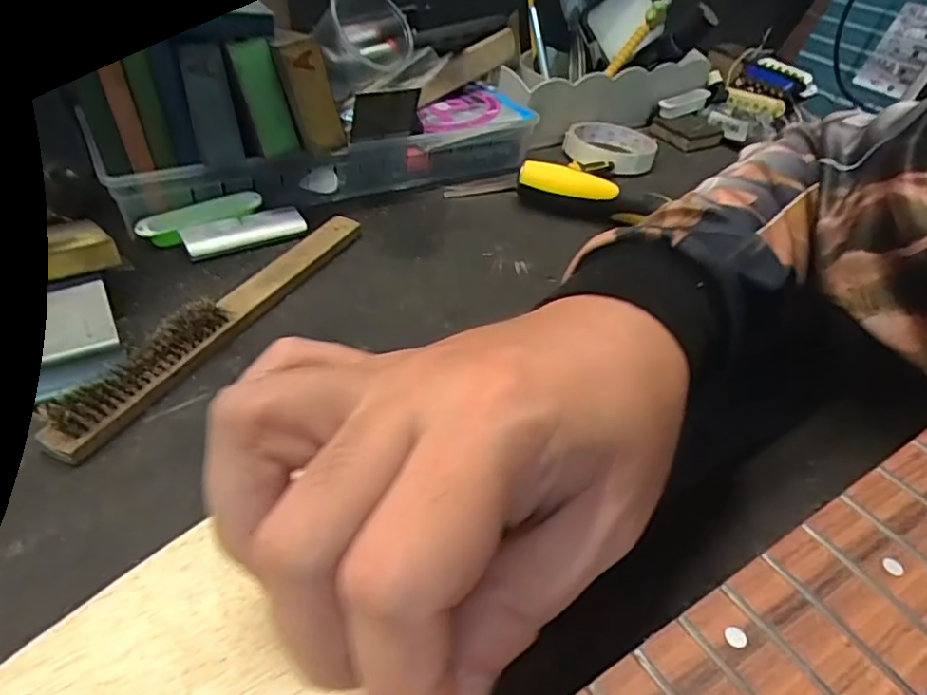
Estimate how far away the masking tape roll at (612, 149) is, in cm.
56.3
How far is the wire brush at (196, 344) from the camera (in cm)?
33.2
